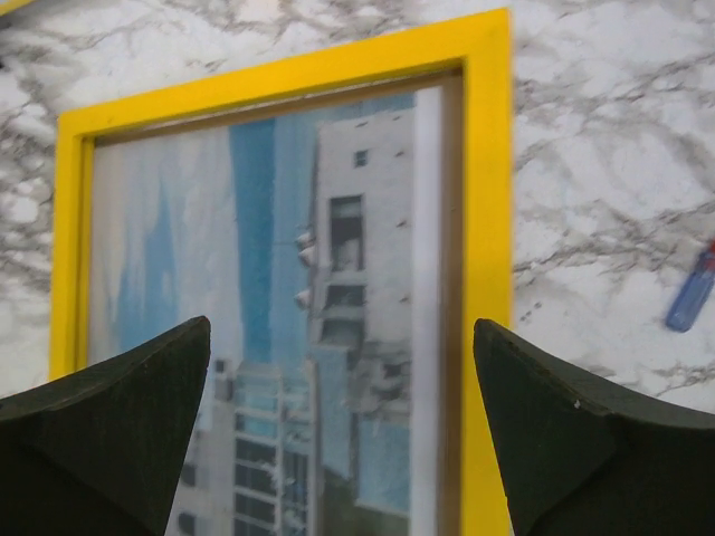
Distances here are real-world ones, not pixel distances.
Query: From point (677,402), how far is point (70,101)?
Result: about 60.9 centimeters
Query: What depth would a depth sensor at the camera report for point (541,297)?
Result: about 40.3 centimeters
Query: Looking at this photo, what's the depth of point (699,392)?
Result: about 42.2 centimeters
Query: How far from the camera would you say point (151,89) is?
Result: about 36.3 centimeters
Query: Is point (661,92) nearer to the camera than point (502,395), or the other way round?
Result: point (502,395)
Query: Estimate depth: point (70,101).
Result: about 35.5 centimeters
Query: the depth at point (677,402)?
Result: about 41.9 centimeters
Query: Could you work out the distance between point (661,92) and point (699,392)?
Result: about 29.5 centimeters
